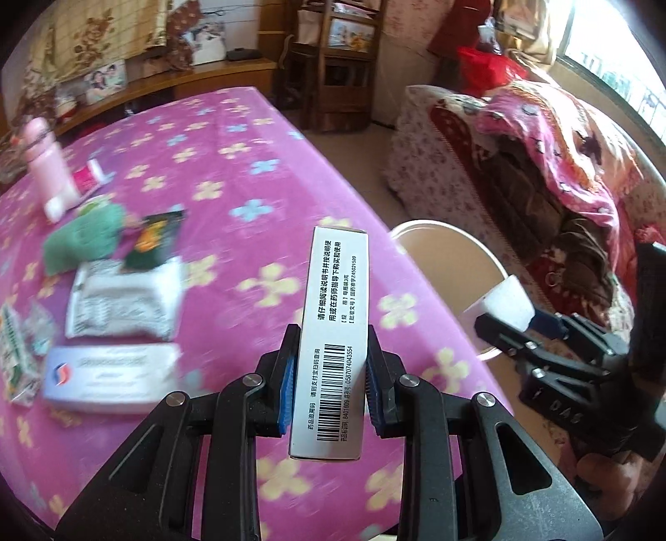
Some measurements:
Input: When you look at this picture and think about how far things are from the camera, which would you say is nearer, the white printed pouch at column 125, row 300 or the pink flowered table at column 233, row 167?
Options: the white printed pouch | the pink flowered table
Output: the white printed pouch
Input: When you look at this picture and think about how far things are from the camera, which would you say is nearer, the bucket at column 441, row 233 or the white medicine box at column 333, row 333?
Options: the bucket | the white medicine box
Output: the white medicine box
Input: gripper aperture needed for the white medicine box at column 333, row 333?
Options: 4 cm | 3 cm
Output: 3 cm
Input: How far is the pink flowered table at column 233, row 167 located from the white printed pouch at column 125, row 300?
Options: 12 cm | 23 cm | 43 cm
Output: 23 cm
Input: Work out how far the dark packet at column 154, row 241 is from the camera's viewpoint.
Options: 9 cm | 19 cm | 5 cm | 2 cm
Output: 19 cm
